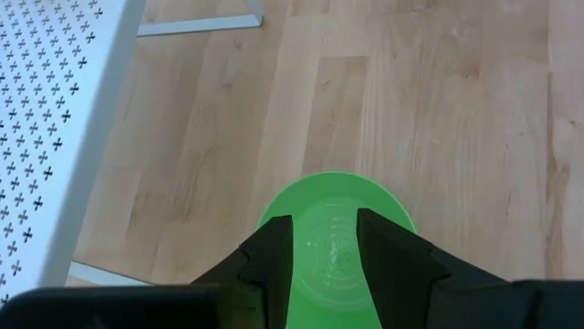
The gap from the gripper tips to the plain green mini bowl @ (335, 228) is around 14.2cm.
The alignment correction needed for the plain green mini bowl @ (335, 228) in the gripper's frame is 2.3cm right and 7.6cm down.
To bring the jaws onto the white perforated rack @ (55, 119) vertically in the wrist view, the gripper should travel 2.5cm up.
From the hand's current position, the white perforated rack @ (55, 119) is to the left.
